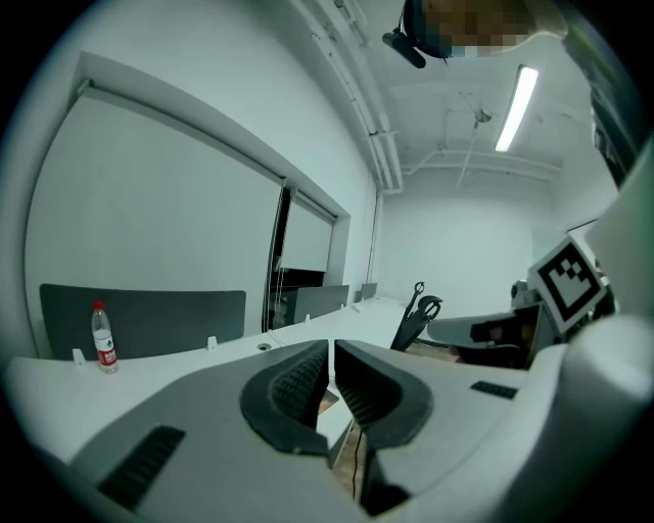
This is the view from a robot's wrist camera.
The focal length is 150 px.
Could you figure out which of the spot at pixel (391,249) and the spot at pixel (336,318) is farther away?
spot at pixel (391,249)
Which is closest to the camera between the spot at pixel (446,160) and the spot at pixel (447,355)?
spot at pixel (447,355)
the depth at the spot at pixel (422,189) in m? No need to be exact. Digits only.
2.5
